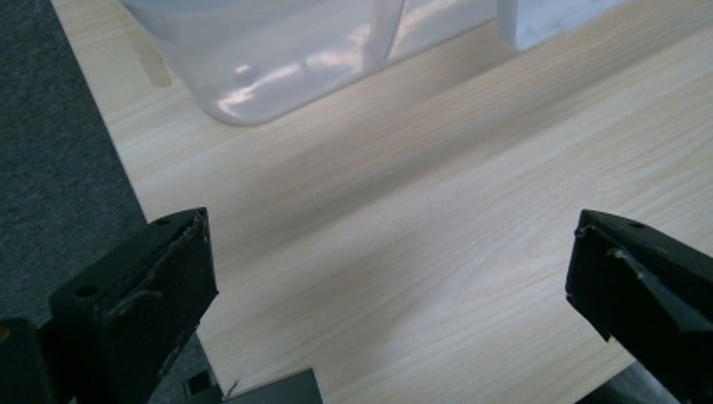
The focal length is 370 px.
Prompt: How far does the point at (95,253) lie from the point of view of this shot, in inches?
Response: ~28.7 inches

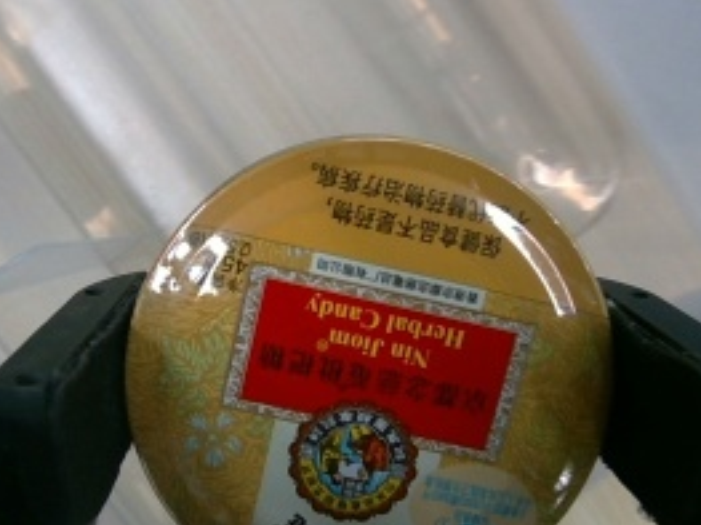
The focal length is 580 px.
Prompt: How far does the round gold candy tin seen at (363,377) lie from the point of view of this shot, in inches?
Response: ~2.8 inches

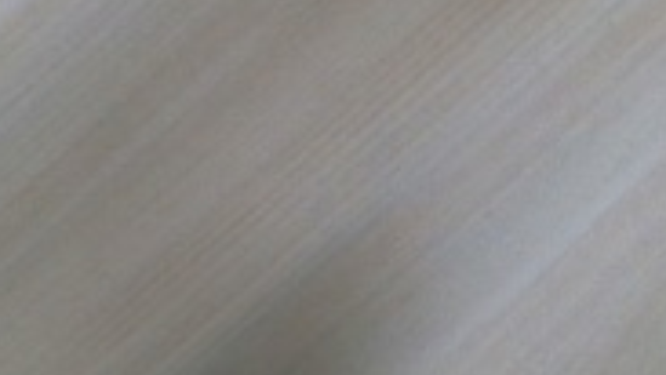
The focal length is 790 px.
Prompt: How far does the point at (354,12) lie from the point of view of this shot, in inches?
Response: ~7.0 inches

